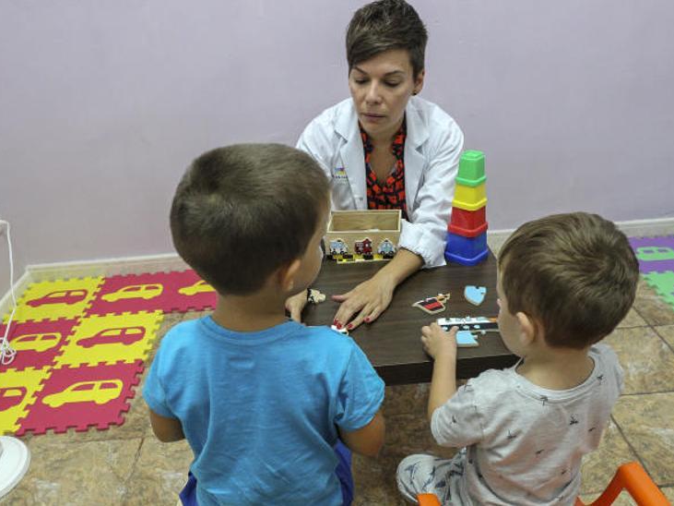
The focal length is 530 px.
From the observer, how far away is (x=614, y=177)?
2661 mm

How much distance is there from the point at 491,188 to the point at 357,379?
204 centimetres

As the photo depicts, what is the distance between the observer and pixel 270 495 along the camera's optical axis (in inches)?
36.2

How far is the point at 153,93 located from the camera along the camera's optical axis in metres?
2.34

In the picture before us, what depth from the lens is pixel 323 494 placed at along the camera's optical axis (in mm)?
971

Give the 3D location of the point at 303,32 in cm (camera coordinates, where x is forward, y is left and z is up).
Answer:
(222, 14, 91)

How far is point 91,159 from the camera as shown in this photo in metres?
2.47

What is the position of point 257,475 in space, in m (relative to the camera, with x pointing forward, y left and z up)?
(0.89, 0.13, -0.37)

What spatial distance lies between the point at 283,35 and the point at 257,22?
11cm

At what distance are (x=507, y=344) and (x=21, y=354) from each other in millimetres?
2099

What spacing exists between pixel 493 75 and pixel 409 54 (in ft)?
3.43

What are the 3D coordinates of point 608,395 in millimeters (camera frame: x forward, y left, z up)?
(941, -485, -254)

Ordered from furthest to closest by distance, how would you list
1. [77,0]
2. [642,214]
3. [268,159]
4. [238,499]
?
[642,214], [77,0], [238,499], [268,159]

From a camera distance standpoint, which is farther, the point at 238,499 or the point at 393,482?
the point at 393,482

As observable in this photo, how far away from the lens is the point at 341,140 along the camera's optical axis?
170 centimetres

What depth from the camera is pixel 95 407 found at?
1956 mm

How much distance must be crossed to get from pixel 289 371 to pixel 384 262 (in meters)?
0.69

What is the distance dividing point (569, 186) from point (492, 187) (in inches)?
15.6

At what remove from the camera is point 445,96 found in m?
2.37

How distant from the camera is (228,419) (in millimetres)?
832

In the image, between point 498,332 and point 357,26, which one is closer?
point 498,332

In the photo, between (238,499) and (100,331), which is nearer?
(238,499)

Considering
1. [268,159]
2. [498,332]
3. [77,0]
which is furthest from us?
[77,0]
